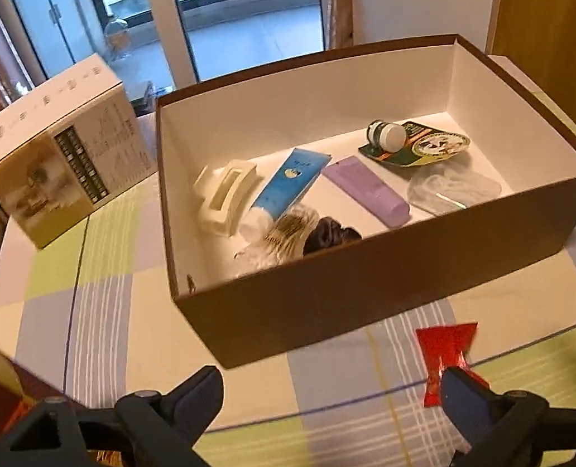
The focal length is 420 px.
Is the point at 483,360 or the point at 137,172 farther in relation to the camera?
the point at 137,172

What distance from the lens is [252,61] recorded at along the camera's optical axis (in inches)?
87.57

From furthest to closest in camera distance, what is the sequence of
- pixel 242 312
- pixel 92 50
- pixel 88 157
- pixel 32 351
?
1. pixel 92 50
2. pixel 88 157
3. pixel 32 351
4. pixel 242 312

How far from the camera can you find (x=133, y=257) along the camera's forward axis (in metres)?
0.416

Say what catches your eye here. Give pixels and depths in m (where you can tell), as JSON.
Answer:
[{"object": "red sachet", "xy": [444, 358]}, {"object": "brown box", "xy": [397, 274], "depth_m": 0.284}, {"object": "printed carton", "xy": [62, 157], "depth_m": 0.396}, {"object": "purple tube", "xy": [366, 190], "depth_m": 0.402}, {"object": "blue tube", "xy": [288, 182], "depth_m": 0.425}, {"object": "dark scrunchie", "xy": [332, 235]}]

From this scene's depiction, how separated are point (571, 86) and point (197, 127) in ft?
2.389

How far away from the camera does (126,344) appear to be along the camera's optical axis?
13.89 inches

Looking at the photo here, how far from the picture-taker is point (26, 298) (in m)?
0.401

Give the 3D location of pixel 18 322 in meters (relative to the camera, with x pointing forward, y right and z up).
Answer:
(0.382, -0.302, -0.090)

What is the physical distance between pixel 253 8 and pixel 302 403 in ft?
9.818

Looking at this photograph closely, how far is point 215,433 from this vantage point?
0.295 metres

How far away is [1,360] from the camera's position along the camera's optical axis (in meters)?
0.195

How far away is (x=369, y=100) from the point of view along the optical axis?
0.459 metres

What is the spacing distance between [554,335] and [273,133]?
14.04 inches

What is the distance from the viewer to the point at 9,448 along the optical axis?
64 millimetres

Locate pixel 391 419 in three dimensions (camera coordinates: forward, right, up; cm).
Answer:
(28.4, 7.6, -14.0)

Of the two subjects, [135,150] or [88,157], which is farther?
[135,150]
